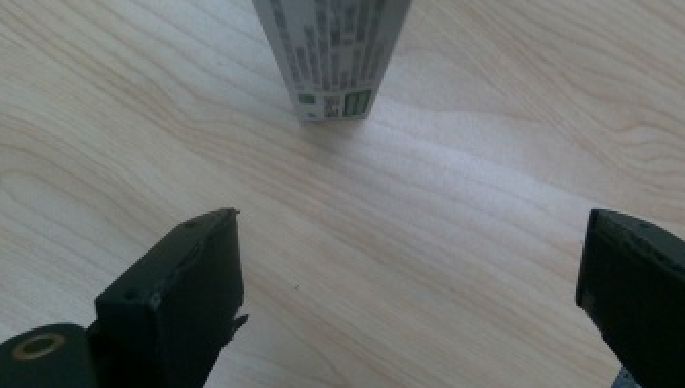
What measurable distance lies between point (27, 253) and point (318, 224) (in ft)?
0.35

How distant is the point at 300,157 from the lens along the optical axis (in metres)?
0.18

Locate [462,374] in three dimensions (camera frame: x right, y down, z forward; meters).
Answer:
(0.049, 0.074, 0.177)

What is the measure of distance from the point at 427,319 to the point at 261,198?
82mm

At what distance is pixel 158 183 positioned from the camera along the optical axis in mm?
174

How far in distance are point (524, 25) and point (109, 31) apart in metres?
0.16

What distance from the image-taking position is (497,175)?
180 mm

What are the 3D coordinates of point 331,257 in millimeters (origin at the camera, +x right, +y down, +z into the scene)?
(-4, 25, 176)

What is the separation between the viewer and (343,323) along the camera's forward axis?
17.6 centimetres

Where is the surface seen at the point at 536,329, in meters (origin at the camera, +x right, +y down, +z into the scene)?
(0.081, 0.057, 0.180)

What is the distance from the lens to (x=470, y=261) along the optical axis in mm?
179

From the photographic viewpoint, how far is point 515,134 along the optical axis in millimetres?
181

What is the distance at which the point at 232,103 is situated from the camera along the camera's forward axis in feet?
0.58

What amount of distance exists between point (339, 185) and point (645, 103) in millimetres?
137

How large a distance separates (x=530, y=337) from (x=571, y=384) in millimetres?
28

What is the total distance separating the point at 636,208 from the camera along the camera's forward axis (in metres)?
0.18

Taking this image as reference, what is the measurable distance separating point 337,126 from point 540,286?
107mm

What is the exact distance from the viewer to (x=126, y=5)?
175 mm
